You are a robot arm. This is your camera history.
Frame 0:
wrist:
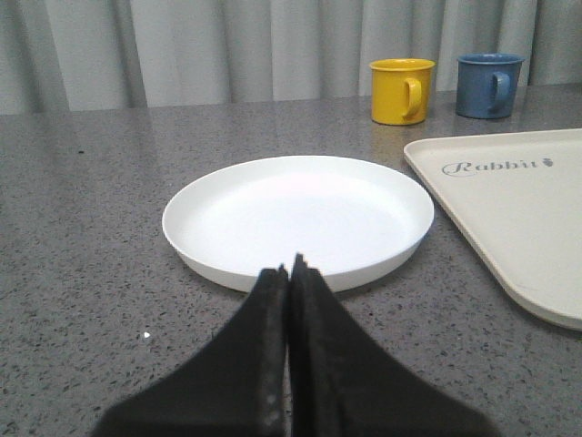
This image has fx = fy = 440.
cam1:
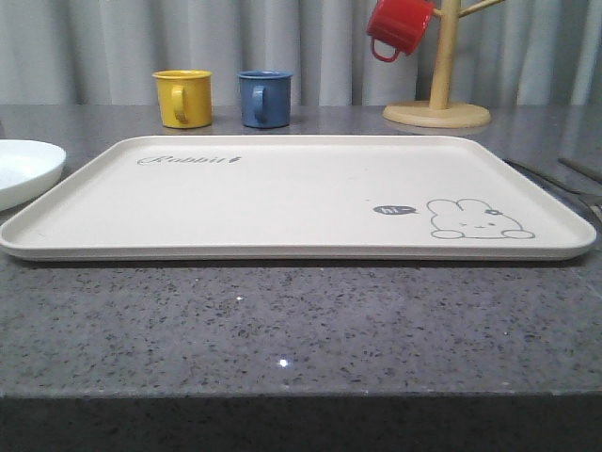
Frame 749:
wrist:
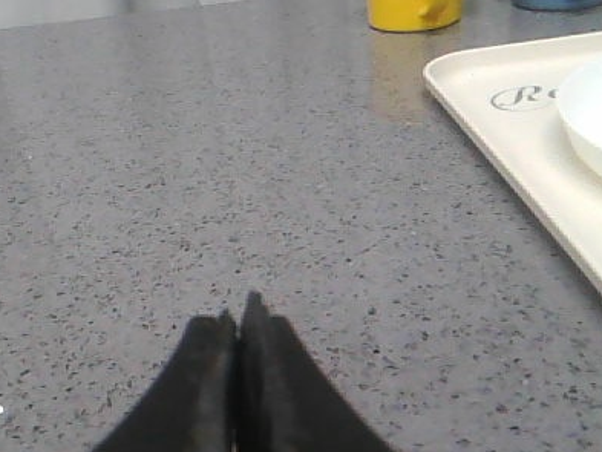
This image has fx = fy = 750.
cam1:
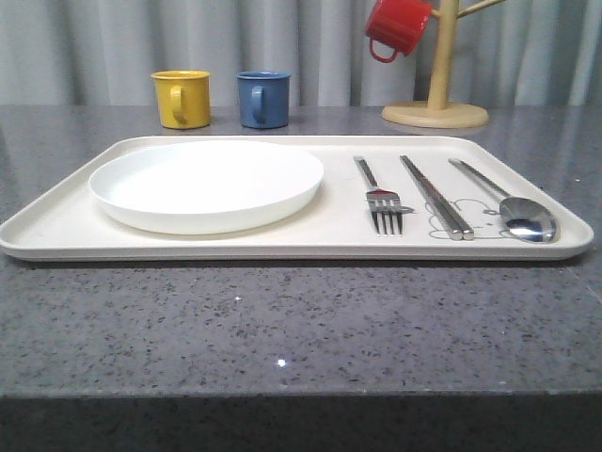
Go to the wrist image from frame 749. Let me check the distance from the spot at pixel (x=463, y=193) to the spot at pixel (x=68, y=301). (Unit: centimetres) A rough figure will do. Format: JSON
{"estimate_cm": 17}
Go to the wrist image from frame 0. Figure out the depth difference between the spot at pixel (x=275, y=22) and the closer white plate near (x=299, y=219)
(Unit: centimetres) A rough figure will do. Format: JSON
{"estimate_cm": 33}
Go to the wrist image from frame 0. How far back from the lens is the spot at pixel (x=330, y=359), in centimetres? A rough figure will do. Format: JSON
{"estimate_cm": 7}
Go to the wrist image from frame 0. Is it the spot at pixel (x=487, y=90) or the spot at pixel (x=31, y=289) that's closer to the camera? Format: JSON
{"estimate": "spot at pixel (x=31, y=289)"}
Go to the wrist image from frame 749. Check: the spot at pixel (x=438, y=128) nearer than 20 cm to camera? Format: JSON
{"estimate": false}
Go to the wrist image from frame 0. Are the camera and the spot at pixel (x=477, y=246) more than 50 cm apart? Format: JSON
{"estimate": false}
